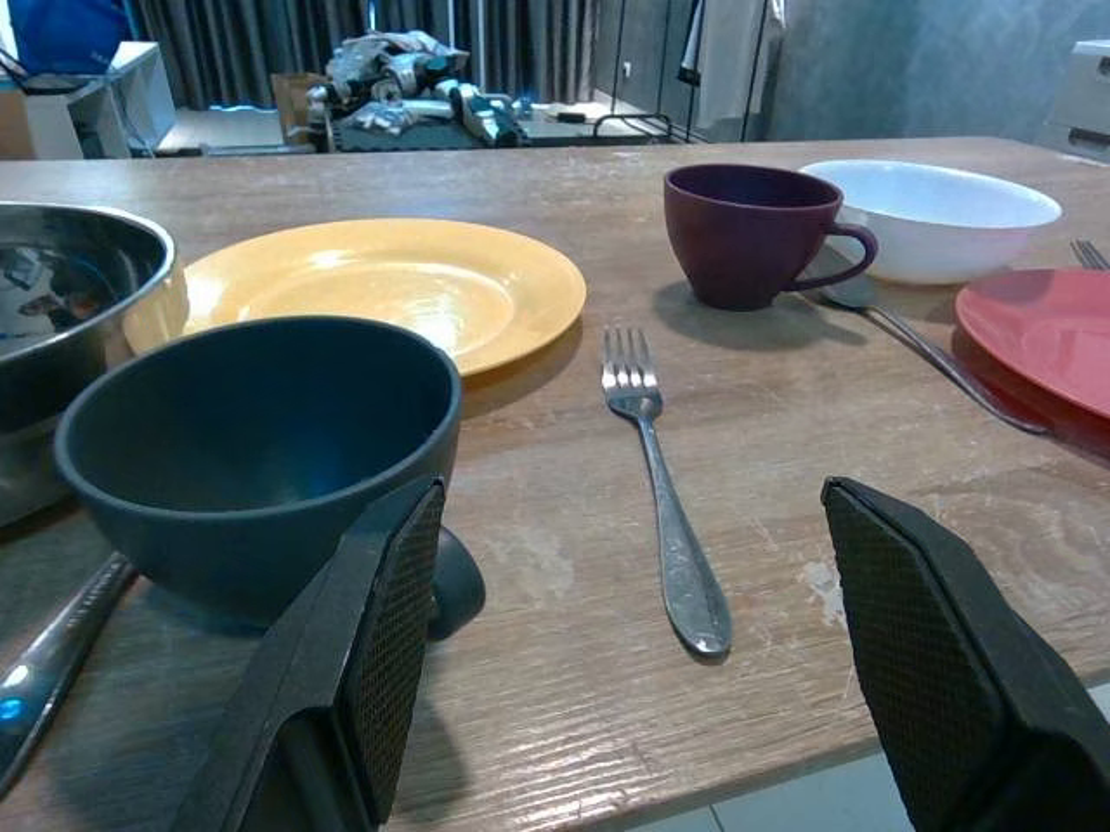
Compared to 0.05 m, is the dark cup near 750,226 wider? (yes/no) Answer: Yes
So how far away from us is the dark cup near 750,226 in this picture? I need it in m. Number only. Answer: 0.361
Camera-wise, the red plate or the steel bowl near 78,267, which is closer? Answer: steel bowl
